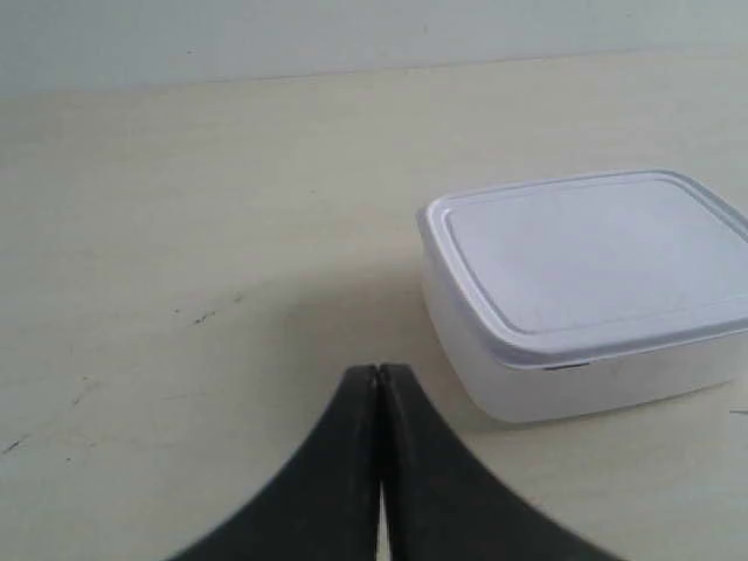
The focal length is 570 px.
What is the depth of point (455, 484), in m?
0.07
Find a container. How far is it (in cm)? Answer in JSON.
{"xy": [589, 288], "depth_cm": 28.9}
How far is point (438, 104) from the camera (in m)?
0.58
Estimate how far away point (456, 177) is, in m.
0.48
